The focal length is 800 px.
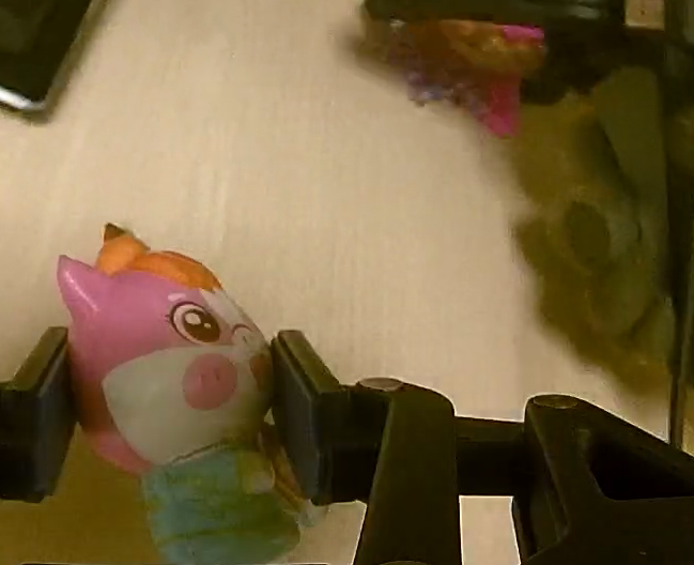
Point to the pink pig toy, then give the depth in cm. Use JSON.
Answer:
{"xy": [174, 361], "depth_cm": 12.6}

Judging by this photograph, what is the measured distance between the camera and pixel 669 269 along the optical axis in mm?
246

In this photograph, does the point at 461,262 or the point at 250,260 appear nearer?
the point at 250,260

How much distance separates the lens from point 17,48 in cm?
20.8

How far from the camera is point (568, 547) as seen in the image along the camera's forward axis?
0.241 ft

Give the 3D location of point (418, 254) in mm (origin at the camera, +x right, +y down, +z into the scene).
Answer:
(26, -10, 289)

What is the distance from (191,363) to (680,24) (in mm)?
151

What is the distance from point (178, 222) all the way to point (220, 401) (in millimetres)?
121

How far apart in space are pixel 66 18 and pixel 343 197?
11.3 cm

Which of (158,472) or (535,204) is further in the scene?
(535,204)

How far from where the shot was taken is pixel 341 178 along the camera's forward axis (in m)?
0.287

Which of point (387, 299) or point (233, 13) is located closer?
point (387, 299)

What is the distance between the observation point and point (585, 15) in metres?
0.234

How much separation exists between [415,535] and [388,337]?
18.5 centimetres

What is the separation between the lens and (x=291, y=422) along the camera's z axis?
12.3cm

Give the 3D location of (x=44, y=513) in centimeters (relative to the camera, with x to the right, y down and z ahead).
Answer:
(-6.8, 5.6, 17.6)

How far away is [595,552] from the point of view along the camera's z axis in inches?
2.85

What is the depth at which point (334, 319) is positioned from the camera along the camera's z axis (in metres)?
0.253
